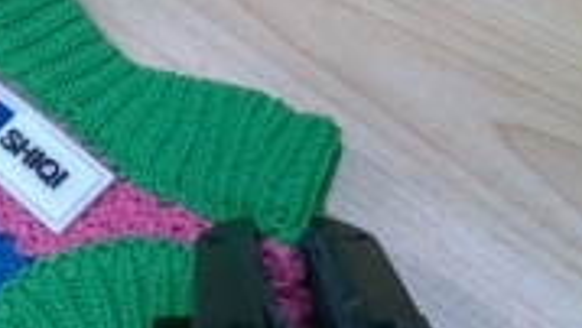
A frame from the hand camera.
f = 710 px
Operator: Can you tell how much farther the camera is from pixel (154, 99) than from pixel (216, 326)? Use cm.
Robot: 4.7
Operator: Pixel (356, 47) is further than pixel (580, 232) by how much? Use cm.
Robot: 2.1
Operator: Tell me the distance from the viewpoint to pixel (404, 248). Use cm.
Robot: 12.1
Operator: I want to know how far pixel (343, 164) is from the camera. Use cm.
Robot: 12.7
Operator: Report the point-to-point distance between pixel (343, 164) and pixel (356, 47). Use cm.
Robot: 2.8
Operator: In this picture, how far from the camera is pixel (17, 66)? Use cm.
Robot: 12.6
